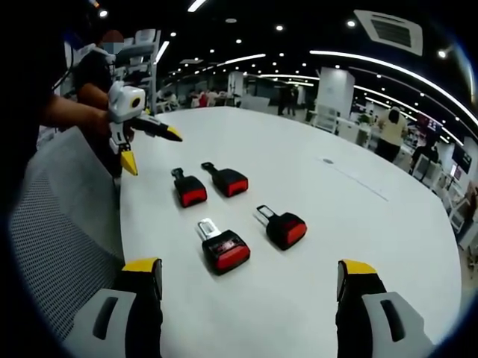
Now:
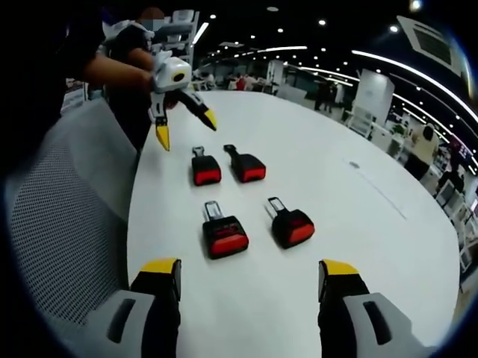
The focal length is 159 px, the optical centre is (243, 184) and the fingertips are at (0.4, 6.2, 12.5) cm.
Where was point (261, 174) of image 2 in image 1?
[245, 186]
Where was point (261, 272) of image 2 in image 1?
[267, 277]
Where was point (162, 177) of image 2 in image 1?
[148, 204]
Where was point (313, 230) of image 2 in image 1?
[305, 228]
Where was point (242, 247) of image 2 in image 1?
[245, 257]
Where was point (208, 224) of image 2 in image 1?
[207, 243]
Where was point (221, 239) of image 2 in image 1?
[223, 254]
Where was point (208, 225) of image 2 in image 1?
[207, 244]
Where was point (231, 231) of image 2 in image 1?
[232, 245]
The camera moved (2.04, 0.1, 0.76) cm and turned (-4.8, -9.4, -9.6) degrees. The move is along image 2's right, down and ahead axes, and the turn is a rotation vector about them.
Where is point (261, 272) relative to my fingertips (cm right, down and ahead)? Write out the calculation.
Match in image 1: (267, 277)
Lens distortion: noticeable, but triangulation still works here
Without the rotation = (267, 277) rotated by (4.8, 9.4, 9.6) degrees = (278, 267)
Disparity in x = 278 - 261 = 17 px
Pixels from centre = 278 - 243 = 35 px
Depth = (focal length × move right - pixels from centre × move ahead) / disparity = (159 × 2.04 - 35 × 0.76) / 17 = (324.36 - 26.6) / 17 = 297.76 / 17 = 17.5 cm
Right of the camera ≈ 2.2 cm
Down from the camera ≈ 10.9 cm
From the fingertips = (right, down, depth) - fingertips = (2.2, 10.9, 17.5) - (0.4, 6.2, 12.5) = (1.8, 4.7, 5.0) cm
Between the fingers? no
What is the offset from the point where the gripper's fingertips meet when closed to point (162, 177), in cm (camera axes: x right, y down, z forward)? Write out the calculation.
Match in image 1: (148, 204)
Lens distortion: too large to triangulate
Depth ≈ 29.4 cm
Right of the camera ≈ -16.6 cm
Down from the camera ≈ -1.6 cm
From the fingertips = (right, down, depth) - fingertips = (-16.6, -1.6, 29.4) - (0.4, 6.2, 12.5) = (-17.0, -7.8, 16.9) cm
Between the fingers? no
